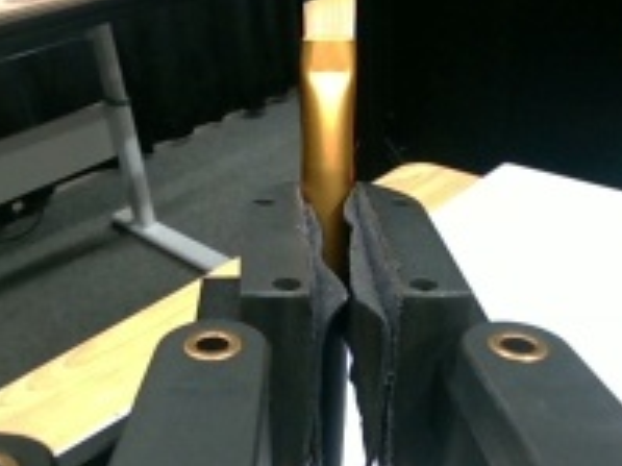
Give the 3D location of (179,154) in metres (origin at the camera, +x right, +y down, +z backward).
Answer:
(-0.485, -0.285, -2.499)

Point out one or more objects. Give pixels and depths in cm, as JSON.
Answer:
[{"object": "thin brush", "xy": [326, 132], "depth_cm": 10.6}]

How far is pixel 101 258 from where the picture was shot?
1886mm

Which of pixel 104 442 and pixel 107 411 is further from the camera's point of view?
pixel 107 411

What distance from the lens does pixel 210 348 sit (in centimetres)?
7.7

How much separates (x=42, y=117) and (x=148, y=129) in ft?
1.953

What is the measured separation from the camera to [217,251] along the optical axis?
1.807m

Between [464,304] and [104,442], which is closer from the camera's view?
[464,304]

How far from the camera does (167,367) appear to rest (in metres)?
0.071

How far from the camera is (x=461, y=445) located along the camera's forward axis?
0.081 metres

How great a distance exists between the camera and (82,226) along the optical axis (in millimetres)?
2065

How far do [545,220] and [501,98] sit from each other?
0.631 meters

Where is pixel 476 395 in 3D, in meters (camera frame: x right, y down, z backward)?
(0.018, 0.017, -0.072)

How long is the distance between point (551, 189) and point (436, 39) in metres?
0.699

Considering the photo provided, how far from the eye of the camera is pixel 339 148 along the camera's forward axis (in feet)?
0.351

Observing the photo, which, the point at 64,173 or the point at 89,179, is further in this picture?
the point at 89,179

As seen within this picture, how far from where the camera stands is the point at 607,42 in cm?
91.1

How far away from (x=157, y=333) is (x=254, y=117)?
2414 millimetres
